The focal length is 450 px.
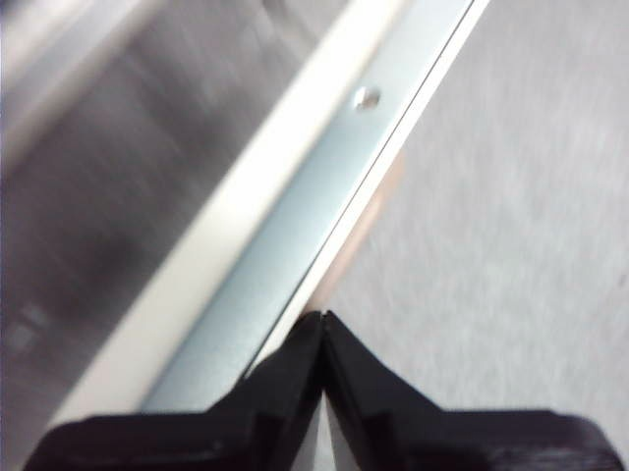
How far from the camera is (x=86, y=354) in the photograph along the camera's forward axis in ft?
0.681

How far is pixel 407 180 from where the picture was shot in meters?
0.253

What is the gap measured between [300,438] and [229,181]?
67 mm

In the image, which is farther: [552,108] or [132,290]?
[552,108]

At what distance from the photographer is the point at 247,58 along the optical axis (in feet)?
0.817

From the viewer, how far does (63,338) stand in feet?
0.678

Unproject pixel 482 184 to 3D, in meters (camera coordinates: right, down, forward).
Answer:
(0.093, -0.030, 0.260)

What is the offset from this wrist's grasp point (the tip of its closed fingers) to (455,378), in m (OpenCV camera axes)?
(0.070, 0.046, 0.114)

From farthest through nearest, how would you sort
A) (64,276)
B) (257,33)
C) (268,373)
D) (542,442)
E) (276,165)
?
1. (257,33)
2. (64,276)
3. (276,165)
4. (268,373)
5. (542,442)

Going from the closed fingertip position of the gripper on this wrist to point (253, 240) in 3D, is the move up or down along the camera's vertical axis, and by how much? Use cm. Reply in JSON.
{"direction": "up", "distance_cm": 2.8}

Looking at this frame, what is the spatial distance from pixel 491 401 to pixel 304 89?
19.7 centimetres

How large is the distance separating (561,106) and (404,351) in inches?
7.17

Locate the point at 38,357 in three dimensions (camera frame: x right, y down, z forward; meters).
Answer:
(-0.128, 0.055, 0.203)

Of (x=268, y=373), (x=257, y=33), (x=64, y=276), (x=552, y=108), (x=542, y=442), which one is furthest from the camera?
(x=552, y=108)

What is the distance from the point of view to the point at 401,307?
0.782 ft

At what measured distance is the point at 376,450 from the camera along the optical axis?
0.062m

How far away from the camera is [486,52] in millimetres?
277

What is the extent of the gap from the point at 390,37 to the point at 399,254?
0.463 feet

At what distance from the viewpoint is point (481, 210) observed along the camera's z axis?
10.11 inches

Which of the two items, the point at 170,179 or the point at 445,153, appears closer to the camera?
the point at 170,179

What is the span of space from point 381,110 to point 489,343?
17.6 cm

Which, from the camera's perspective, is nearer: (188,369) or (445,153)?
(188,369)

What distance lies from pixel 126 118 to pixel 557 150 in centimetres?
24.7

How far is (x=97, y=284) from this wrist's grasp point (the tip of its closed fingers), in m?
0.141

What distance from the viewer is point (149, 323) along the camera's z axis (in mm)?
114

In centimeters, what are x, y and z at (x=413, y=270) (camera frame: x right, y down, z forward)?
(5.0, 1.9, 24.3)

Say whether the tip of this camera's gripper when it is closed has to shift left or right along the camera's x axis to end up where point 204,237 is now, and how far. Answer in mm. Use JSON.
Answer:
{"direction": "left", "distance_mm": 32}
